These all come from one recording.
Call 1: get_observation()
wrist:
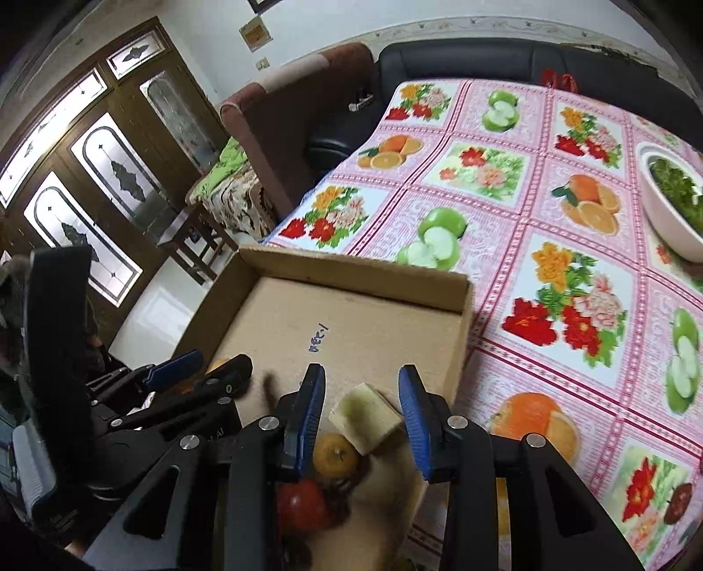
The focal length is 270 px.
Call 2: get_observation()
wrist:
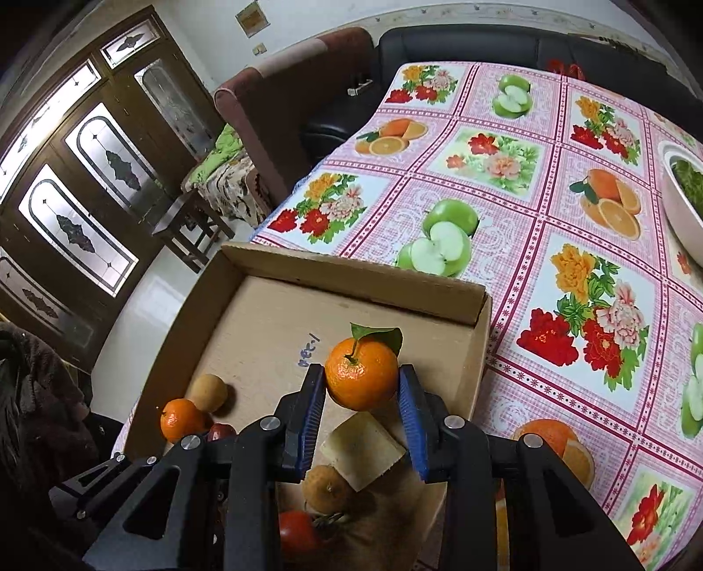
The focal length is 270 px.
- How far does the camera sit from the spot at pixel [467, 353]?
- ~14.2cm
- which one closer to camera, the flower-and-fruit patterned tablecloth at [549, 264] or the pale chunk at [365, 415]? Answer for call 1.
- the pale chunk
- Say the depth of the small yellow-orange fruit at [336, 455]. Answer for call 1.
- ~12.4cm
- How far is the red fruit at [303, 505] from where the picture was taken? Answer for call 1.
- ~10.8cm
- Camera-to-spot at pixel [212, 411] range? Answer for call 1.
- ~10.0cm
